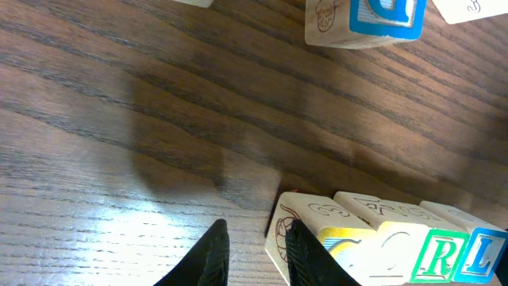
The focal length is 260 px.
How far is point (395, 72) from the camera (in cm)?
12.5
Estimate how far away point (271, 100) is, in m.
0.110
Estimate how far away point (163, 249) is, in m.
0.111
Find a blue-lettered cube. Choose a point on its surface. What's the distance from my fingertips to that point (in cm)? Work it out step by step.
Where the fingertips would meet: at (253, 234), depth: about 9.5 cm
Blue-lettered cube: at (348, 24), depth: about 8.0 cm
Ahead = object depth - fingertip depth = 8.0 - 9.5 = -1.5 cm
Right of the fingertips: about 3.0 cm
Down from the fingertips: about -7.1 cm
Straight-line distance = sqrt(ahead^2 + right^2 + down^2) = sqrt((-1.5)^2 + 3.0^2 + (-7.1)^2) = 7.9 cm
